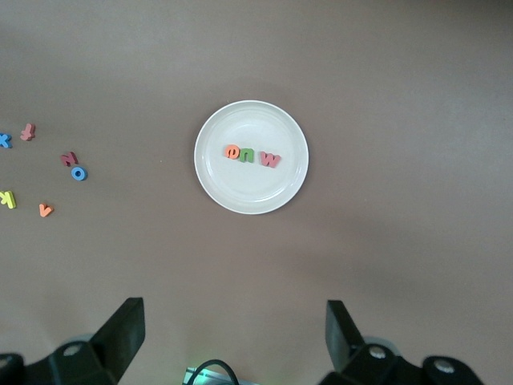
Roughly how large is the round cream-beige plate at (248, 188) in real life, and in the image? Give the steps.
Physical span ≈ 20.0 cm
Edges: (194, 157), (309, 157)
Span in the image = 309 - 194 = 115 px
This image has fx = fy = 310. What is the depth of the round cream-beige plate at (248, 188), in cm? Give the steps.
Distance from the camera = focal length * physical span / span in the image = 310 * 20.0 / 115 = 53.9 cm
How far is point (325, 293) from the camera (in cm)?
62.1
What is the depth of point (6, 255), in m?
0.629
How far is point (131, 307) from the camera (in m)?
0.136
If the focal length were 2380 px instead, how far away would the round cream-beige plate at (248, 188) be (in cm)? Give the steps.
Distance from the camera = focal length * physical span / span in the image = 2380 * 20.0 / 115 = 413.9 cm
